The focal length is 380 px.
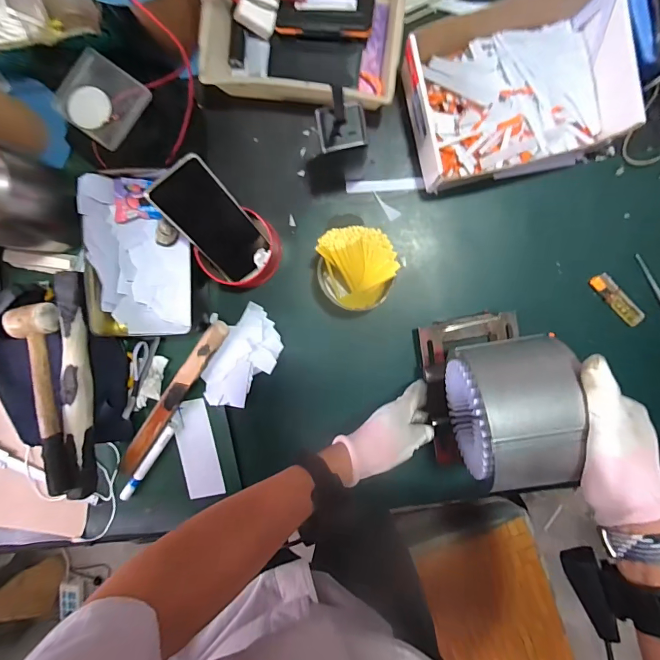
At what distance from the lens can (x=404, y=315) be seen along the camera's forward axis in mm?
554

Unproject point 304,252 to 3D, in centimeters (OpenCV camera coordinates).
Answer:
(-3.8, -11.2, 55.5)

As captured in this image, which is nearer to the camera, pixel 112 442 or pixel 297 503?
pixel 297 503

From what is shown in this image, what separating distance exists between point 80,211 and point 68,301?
0.405 ft

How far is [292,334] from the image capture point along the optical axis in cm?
57.0

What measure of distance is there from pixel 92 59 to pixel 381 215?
43.4 cm

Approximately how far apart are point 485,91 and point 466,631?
3.309 feet

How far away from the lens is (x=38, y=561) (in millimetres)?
1562

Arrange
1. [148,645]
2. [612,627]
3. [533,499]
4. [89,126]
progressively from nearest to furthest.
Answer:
1. [148,645]
2. [612,627]
3. [89,126]
4. [533,499]

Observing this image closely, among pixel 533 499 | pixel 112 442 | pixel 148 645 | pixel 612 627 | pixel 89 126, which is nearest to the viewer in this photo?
pixel 148 645

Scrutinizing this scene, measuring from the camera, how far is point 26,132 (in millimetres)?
509

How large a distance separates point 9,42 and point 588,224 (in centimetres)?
80.0

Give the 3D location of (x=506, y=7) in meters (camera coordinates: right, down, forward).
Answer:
(0.218, -0.400, 0.473)

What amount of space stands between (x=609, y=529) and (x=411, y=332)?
30.8cm

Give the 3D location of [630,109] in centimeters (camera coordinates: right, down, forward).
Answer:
(35.5, -26.1, 45.0)

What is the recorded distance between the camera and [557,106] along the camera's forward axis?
0.496 metres

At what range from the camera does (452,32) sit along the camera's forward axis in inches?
19.09

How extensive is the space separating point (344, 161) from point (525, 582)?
0.905 m

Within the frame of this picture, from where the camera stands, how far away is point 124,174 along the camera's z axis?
51.8cm

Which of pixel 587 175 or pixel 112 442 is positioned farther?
pixel 112 442

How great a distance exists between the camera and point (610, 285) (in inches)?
20.53

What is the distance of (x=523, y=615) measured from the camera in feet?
2.663

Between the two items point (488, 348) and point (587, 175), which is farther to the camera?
point (587, 175)
